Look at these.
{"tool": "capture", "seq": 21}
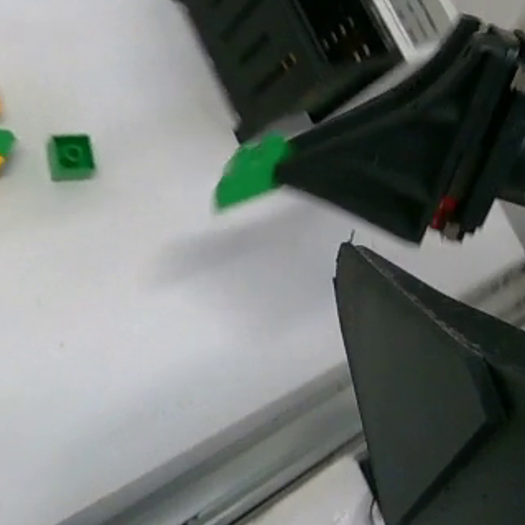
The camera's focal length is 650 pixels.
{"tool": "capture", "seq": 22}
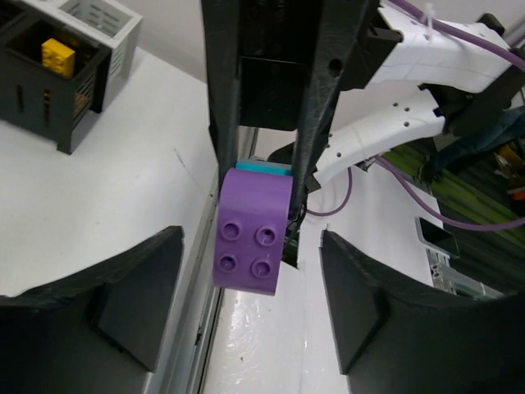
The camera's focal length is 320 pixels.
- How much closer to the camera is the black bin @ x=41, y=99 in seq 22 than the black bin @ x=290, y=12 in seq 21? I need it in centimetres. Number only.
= 12.8
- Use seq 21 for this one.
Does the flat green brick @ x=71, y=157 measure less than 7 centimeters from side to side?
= Yes.
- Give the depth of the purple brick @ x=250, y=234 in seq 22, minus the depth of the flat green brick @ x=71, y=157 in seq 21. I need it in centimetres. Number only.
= -37.5
